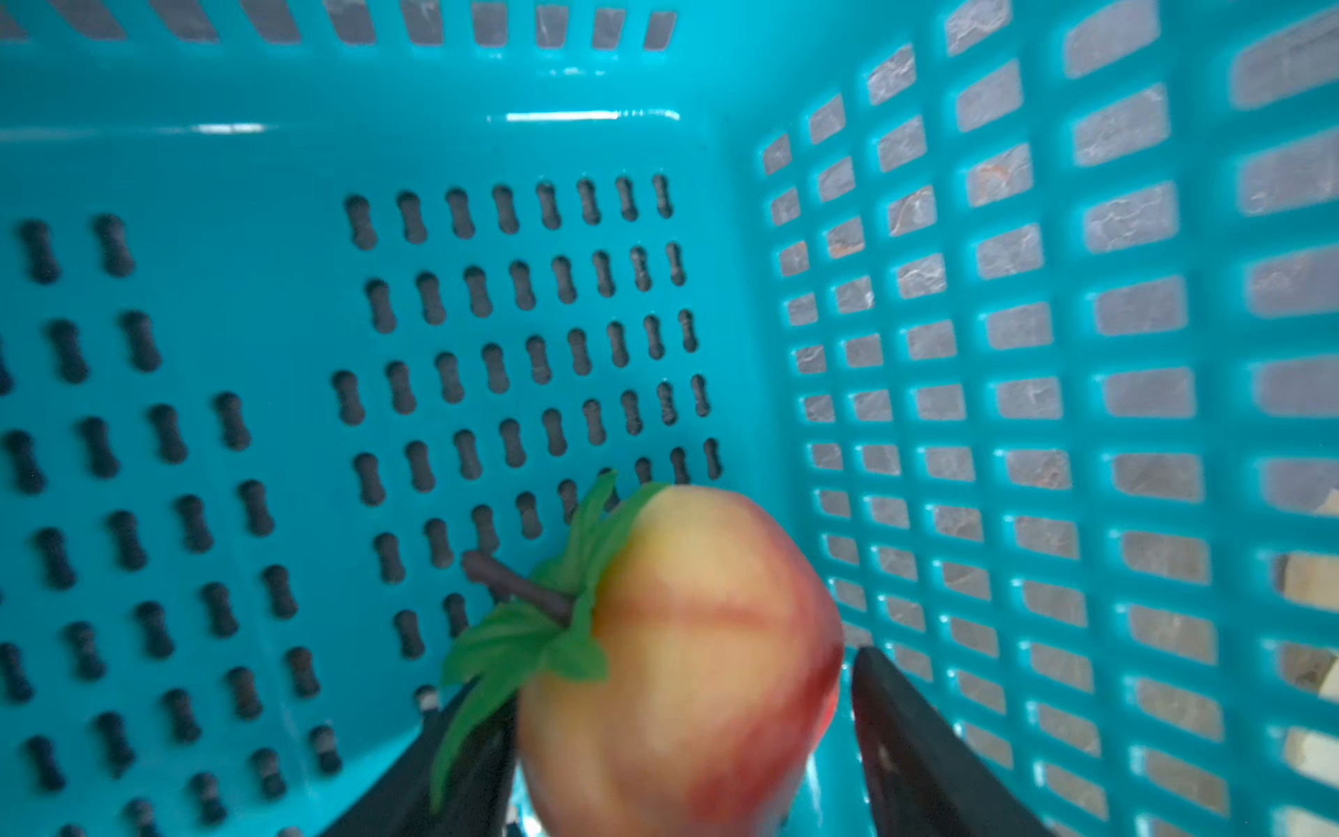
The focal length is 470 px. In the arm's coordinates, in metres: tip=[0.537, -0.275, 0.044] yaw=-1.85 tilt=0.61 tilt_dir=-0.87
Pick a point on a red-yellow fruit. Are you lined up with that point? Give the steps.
Red-yellow fruit: pixel (667, 751)
Going straight down, the gripper lands at: (673, 684)
Gap right in the picture ~ -0.010 m
Gap up in the picture ~ 0.003 m
Picture right, in the arm's axes = (cos(yaw), sin(yaw)) = (cos(-1.85), sin(-1.85)) = (-0.276, -0.961)
Picture up, in the arm's axes = (-sin(yaw), cos(yaw)) = (0.961, -0.276)
Move = gap right * picture right + gap up * picture up = -0.010 * (-0.276, -0.961) + 0.003 * (0.961, -0.276) = (0.006, 0.009) m
Goal = tip + move = (0.537, -0.275) + (0.006, 0.009) = (0.543, -0.266) m
Distance to move = sqrt(0.006**2 + 0.009**2) = 0.011 m
Lined up (within 0.02 m)? 0.011 < 0.02, so yes
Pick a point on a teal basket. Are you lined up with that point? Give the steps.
Teal basket: pixel (1076, 408)
Going straight down, the gripper lands at: (673, 684)
Gap right in the picture ~ 0.042 m
Gap up in the picture ~ 0.050 m
Picture right, in the arm's axes = (cos(yaw), sin(yaw)) = (cos(-1.85), sin(-1.85)) = (-0.276, -0.961)
Picture up, in the arm's axes = (-sin(yaw), cos(yaw)) = (0.961, -0.276)
Move = gap right * picture right + gap up * picture up = 0.042 * (-0.276, -0.961) + 0.050 * (0.961, -0.276) = (0.036, -0.054) m
Goal = tip + move = (0.537, -0.275) + (0.036, -0.054) = (0.573, -0.329) m
Distance to move = sqrt(0.036**2 + (-0.054)**2) = 0.065 m
Lined up (within 0.02 m)? 0.065 >= 0.02, so no
